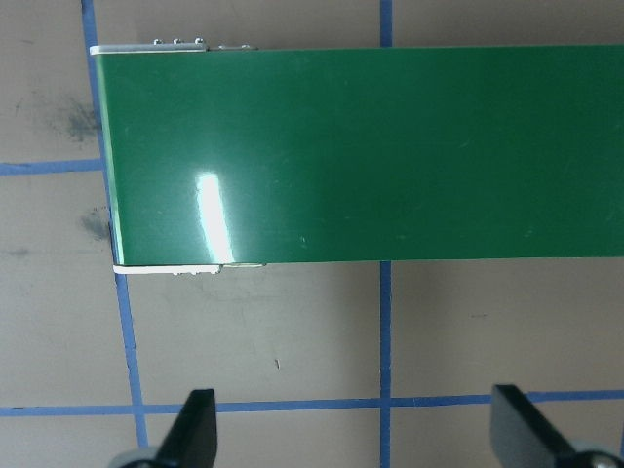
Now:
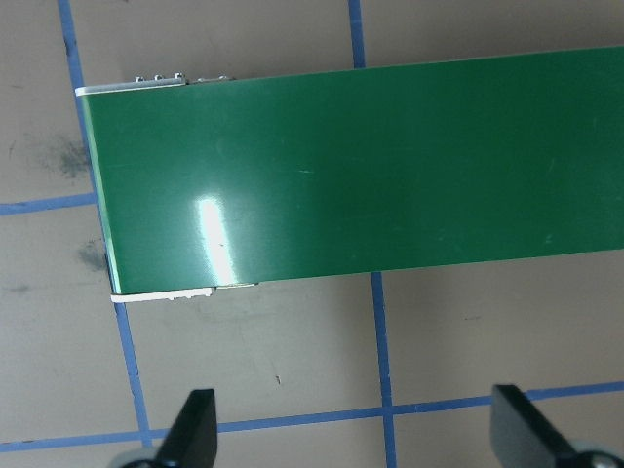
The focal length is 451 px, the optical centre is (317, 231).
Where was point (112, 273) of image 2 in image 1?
[116, 243]
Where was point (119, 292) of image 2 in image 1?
[122, 263]
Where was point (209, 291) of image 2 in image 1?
[215, 268]
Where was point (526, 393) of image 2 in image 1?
[527, 394]
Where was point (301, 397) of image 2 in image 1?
[299, 382]
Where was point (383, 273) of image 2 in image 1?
[392, 263]
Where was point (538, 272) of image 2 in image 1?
[550, 273]
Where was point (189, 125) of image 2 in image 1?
[206, 94]
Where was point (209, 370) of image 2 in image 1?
[207, 349]
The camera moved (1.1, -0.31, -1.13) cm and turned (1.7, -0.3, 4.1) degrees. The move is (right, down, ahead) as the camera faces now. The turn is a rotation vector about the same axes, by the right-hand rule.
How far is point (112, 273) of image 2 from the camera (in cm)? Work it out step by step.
In image 1: (116, 243)
Lens distortion: small
Without the rotation = (116, 243) rotated by (-1.7, 0.3, -4.1) degrees = (120, 271)
Parallax in x = 120 − 112 = 8 px, too small to triangulate
Estimated depth ≈ 34.6 cm
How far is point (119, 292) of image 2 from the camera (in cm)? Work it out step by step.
In image 1: (122, 263)
Lens distortion: small
Without the rotation = (122, 263) rotated by (-1.7, 0.3, -4.1) degrees = (127, 290)
Parallax in x = 127 − 119 = 8 px, too small to triangulate
Estimated depth ≈ 34.7 cm
